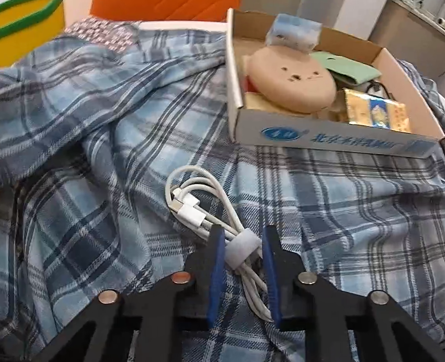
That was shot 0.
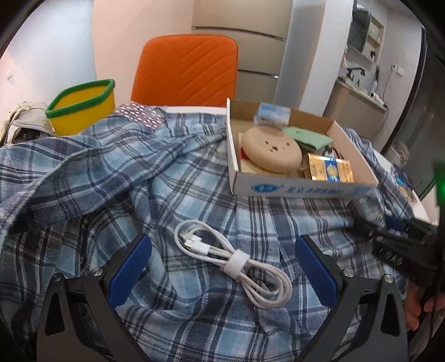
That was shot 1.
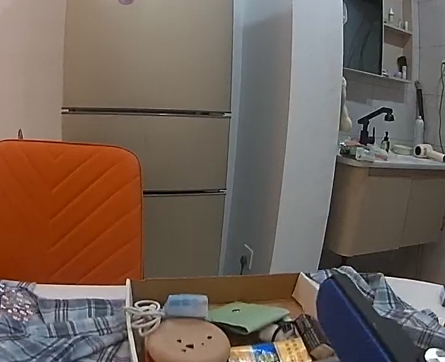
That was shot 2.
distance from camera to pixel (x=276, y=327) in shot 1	9.8 centimeters
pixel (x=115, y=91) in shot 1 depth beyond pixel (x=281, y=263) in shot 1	102.7 centimeters
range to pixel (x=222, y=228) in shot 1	16.8 centimeters
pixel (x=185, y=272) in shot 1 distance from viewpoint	13.5 centimeters
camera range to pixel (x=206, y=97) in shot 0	21.4 centimeters
